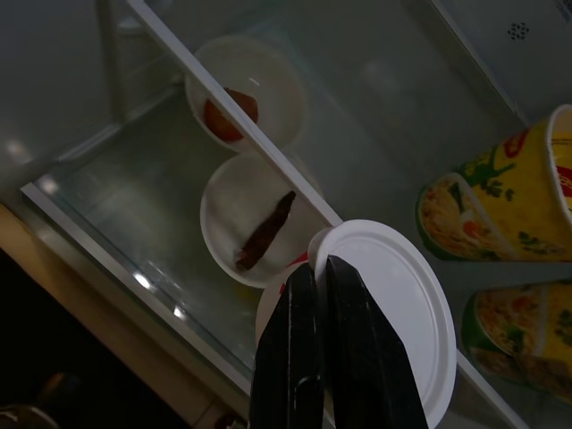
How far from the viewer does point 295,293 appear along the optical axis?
86 millimetres

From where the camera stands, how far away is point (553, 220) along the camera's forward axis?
0.622 feet

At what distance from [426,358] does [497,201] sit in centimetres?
13.4

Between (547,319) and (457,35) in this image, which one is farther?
(457,35)

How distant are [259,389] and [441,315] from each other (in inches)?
3.65

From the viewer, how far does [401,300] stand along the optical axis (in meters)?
0.132

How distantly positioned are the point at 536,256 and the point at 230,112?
19.8cm

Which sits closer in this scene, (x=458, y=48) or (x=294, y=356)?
(x=294, y=356)

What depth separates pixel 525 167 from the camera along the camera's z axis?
202mm

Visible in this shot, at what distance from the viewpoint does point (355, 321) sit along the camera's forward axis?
3.04 inches

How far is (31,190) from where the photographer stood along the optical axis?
0.285 meters

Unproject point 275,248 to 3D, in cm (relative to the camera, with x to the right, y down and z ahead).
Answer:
(-1.1, 4.0, 37.8)

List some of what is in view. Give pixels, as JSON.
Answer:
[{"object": "round white plastic-lidded container", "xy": [388, 309]}]

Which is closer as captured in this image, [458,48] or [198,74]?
[198,74]

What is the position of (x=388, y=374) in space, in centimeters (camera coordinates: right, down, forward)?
(1.9, 3.1, 6.7)

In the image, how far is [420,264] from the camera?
0.138 metres

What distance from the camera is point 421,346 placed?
0.421 feet

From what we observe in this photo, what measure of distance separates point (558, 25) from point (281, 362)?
39.0 cm
